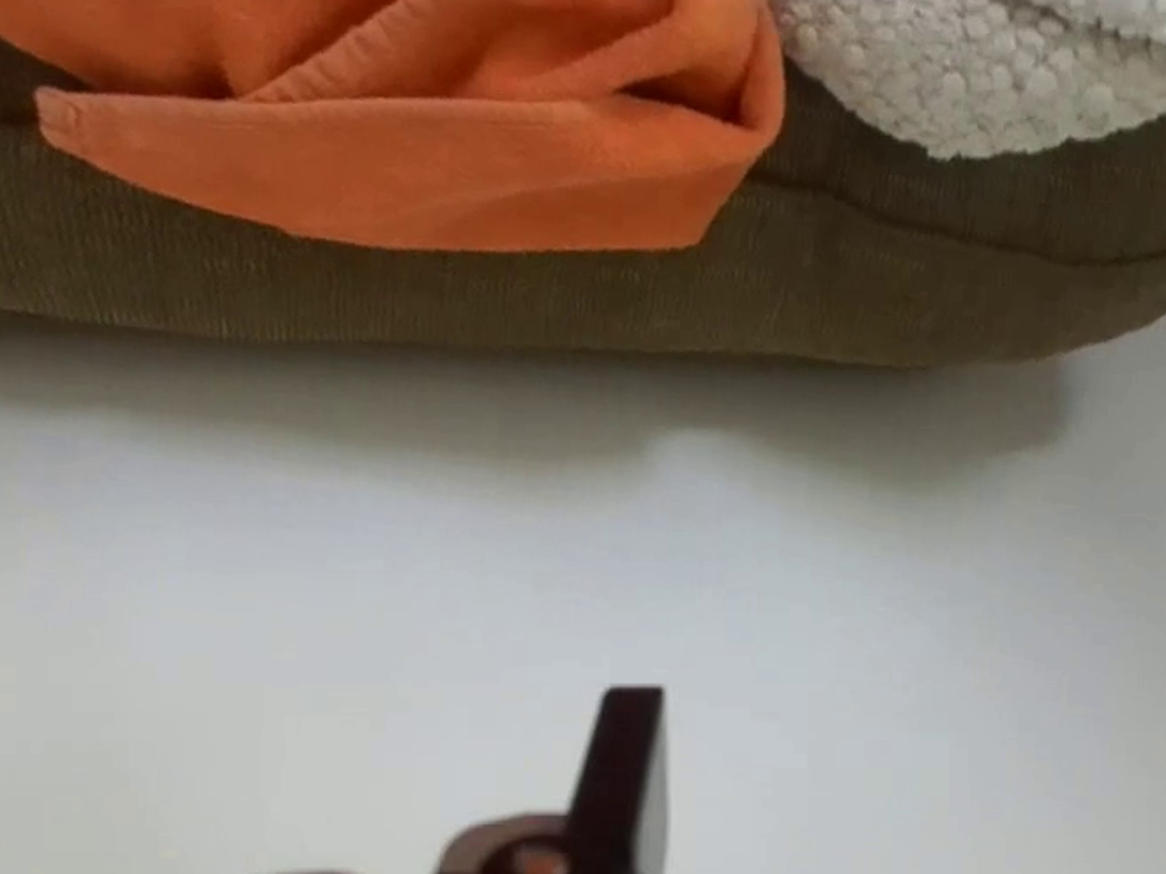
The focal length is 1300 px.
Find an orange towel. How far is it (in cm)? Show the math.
Position in the image: (511, 101)
Edges: (37, 99), (781, 99)
Apparent size = 781 - 37 = 744 px
Real size ~ 26.0 cm
Distance = focal length * real size / apparent size = 1300 * 26.0 / 744 = 45.4 cm
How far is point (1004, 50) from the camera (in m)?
0.498
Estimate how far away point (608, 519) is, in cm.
67.7
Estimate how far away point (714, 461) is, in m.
0.722
